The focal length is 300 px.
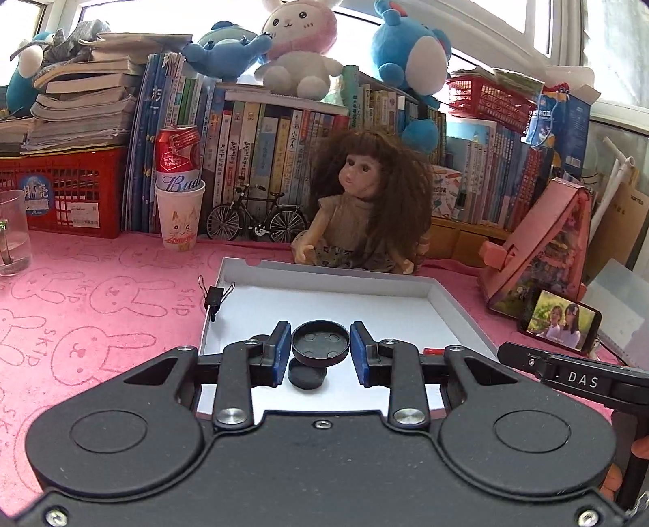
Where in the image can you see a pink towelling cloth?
[101, 324]

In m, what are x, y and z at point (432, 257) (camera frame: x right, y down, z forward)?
(0.219, 0.003, 0.580)

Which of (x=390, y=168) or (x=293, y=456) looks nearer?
(x=293, y=456)

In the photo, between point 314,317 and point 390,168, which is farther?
point 390,168

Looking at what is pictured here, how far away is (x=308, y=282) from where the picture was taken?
390 mm

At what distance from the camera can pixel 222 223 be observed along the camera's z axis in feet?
1.580

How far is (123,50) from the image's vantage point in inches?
12.87

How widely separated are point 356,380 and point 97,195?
18.19 inches

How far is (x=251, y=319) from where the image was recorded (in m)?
0.313

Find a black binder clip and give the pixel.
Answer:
(215, 298)

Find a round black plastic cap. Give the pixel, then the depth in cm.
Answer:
(321, 340), 16.0 cm

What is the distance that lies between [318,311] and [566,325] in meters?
0.407

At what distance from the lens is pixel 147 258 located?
38.1 centimetres

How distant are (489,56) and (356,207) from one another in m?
0.619

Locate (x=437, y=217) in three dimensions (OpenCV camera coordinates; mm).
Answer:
(224, -75, 561)

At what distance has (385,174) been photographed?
402 mm

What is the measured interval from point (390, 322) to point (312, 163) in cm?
27.1

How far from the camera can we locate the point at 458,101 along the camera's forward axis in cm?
57.6

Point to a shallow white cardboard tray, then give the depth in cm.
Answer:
(454,302), 37.5 cm

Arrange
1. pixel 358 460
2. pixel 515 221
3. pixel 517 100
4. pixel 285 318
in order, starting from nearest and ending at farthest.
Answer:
pixel 358 460 < pixel 285 318 < pixel 517 100 < pixel 515 221

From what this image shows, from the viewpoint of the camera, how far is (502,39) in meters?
0.550
